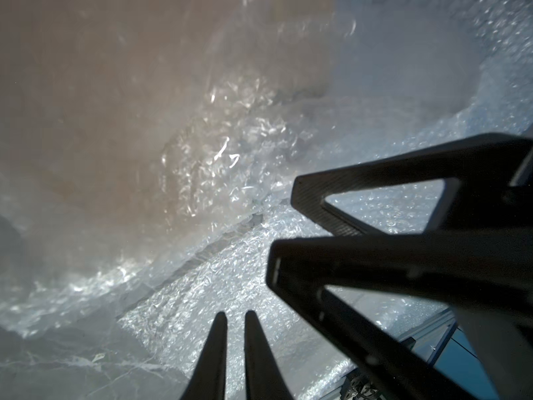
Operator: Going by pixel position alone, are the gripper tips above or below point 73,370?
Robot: Above
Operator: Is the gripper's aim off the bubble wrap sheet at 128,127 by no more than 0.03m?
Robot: No
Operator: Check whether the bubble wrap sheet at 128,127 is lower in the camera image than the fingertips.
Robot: No
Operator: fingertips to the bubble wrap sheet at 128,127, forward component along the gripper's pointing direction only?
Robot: About 5.0cm
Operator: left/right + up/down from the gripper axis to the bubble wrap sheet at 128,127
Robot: Left: 5.4cm, up: 6.7cm
